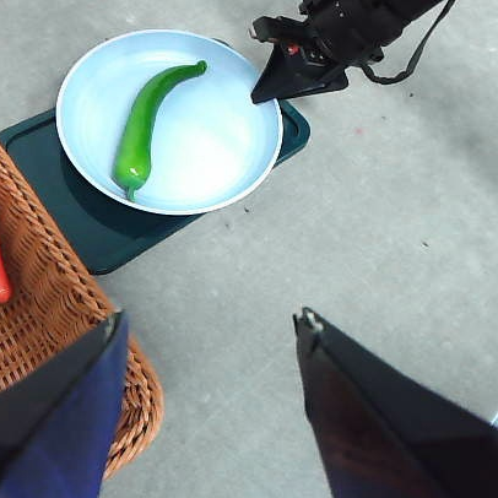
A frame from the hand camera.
[request] How far do I shift left or right to line up with the round pale blue plate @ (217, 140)?
[reply] right: 0.003 m
[request] Along the viewing direction, how far away is the dark green rectangular tray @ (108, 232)?
A: 0.252 m
B: 0.459 m
[reply] B
[request] Along the approach direction, how far must the gripper still advance to reach the round pale blue plate?
A: 0.113 m
B: 0.405 m
C: 0.172 m
D: 0.264 m
[reply] B
[request] For the dark green rectangular tray, what's the left/right correction for the gripper?
A: right: 0.087 m
B: left: 0.087 m
[reply] B
